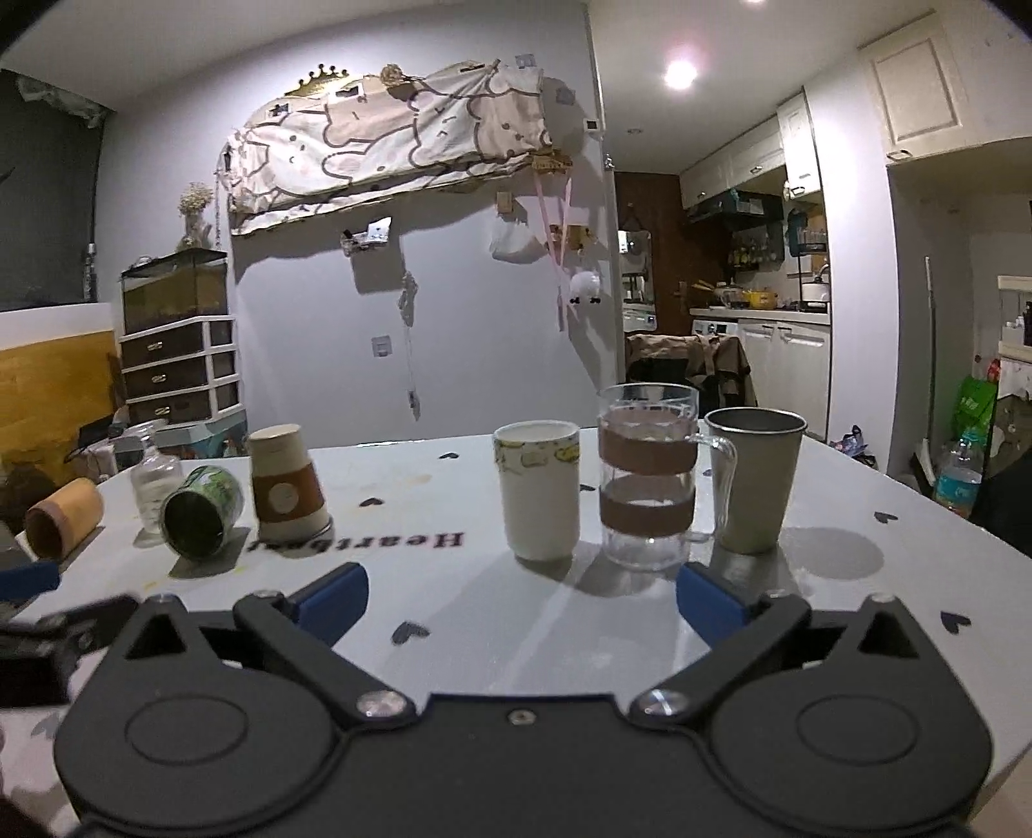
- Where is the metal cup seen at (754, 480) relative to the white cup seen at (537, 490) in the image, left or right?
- Right
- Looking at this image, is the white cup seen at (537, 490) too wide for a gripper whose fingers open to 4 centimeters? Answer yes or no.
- Yes
